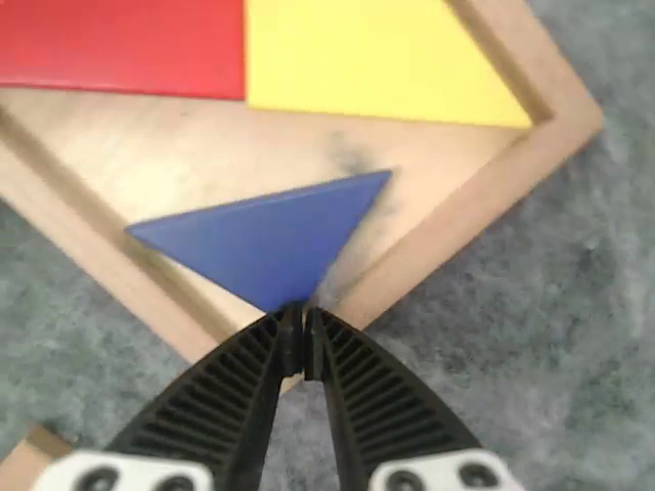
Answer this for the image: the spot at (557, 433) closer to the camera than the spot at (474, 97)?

No

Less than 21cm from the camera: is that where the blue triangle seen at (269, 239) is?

Yes

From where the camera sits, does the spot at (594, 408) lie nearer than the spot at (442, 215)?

No

